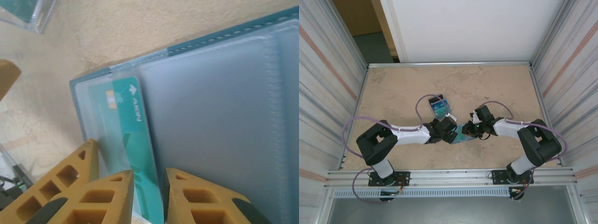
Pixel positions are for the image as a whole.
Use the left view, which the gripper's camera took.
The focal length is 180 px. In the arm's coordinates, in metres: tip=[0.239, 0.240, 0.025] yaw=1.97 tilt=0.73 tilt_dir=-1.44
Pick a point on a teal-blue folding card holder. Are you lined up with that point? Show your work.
Teal-blue folding card holder: pixel (224, 117)
Spot straight below the gripper: (157, 171)
Offset right in the image ~ 0.030 m
Offset up in the image ~ 0.035 m
Image right, in the arm's axes = (cos(yaw), sin(yaw)) = (cos(1.97), sin(1.97)) = (-0.389, 0.921)
Image up, in the arm's axes = (-sin(yaw), cos(yaw)) = (-0.921, -0.389)
Move = offset right * image right + offset up * image up = 0.030 * (-0.389, 0.921) + 0.035 * (-0.921, -0.389) = (-0.044, 0.014) m
New position = tip + move = (0.239, 0.240) + (-0.044, 0.014) = (0.195, 0.254) m
Length of the move = sqrt((-0.044)**2 + 0.014**2) = 0.046 m
Lined up (within 0.02 m)? 0.046 >= 0.02, so no
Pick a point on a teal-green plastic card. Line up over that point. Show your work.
Teal-green plastic card: pixel (133, 107)
Spot straight below the gripper: (157, 171)
Offset right in the image ~ -0.016 m
Offset up in the image ~ 0.033 m
Image right, in the arm's axes = (cos(yaw), sin(yaw)) = (cos(1.97), sin(1.97)) = (-0.389, 0.921)
Image up, in the arm's axes = (-sin(yaw), cos(yaw)) = (-0.921, -0.389)
Move = offset right * image right + offset up * image up = -0.016 * (-0.389, 0.921) + 0.033 * (-0.921, -0.389) = (-0.024, -0.028) m
New position = tip + move = (0.239, 0.240) + (-0.024, -0.028) = (0.215, 0.212) m
Length of the move = sqrt((-0.024)**2 + (-0.028)**2) = 0.037 m
Already lined up (within 0.02 m)? 0.037 >= 0.02, so no
